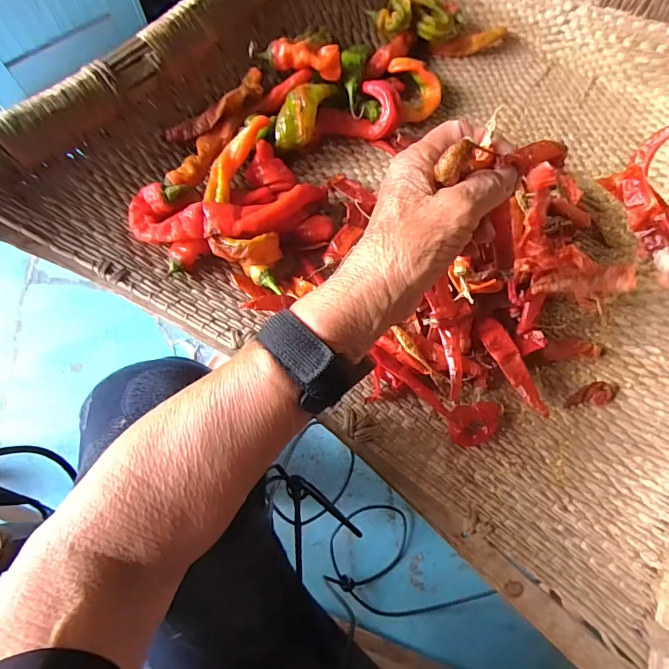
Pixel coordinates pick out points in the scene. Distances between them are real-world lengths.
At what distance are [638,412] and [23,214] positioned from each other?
53.1 cm

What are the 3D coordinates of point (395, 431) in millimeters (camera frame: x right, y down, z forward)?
(49, 79, 346)

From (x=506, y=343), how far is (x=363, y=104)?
30.1 centimetres

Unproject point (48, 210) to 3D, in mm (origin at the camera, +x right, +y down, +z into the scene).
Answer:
(-231, -101, 345)

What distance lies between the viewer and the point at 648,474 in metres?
0.341

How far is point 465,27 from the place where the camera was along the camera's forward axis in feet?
1.758

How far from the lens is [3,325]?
32.34 inches

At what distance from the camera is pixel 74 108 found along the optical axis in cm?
34.7

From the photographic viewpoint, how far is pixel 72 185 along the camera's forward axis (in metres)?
0.358

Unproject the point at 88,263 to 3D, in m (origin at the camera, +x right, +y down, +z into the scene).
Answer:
(-0.200, -0.058, 0.348)

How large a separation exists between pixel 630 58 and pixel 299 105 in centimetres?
41.5

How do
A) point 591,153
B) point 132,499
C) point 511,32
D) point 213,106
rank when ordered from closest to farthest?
point 132,499 → point 213,106 → point 591,153 → point 511,32

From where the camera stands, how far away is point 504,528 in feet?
1.072

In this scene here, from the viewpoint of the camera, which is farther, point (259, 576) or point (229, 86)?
point (229, 86)

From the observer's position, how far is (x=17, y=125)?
322 millimetres

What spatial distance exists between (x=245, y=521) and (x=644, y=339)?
38.4cm

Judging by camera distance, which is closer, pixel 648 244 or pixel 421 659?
pixel 648 244

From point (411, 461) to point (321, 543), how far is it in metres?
0.411

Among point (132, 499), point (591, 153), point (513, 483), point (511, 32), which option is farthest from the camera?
point (511, 32)

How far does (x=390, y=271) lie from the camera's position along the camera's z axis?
0.216 meters

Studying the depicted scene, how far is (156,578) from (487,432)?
25.5 cm

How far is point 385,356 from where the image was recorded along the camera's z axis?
0.359 m

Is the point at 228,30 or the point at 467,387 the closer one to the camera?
the point at 467,387
